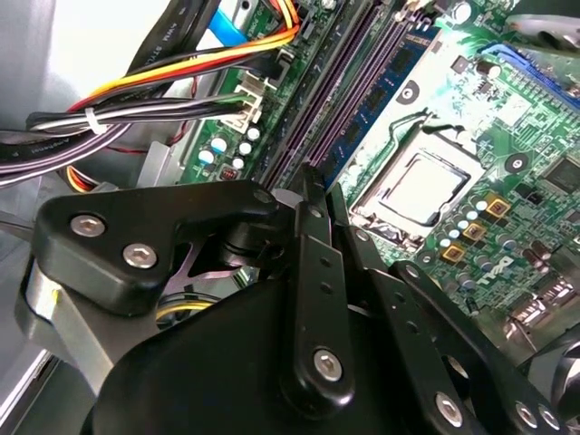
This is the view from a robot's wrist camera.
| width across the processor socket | 65 millimeters |
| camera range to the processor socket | 193 millimeters |
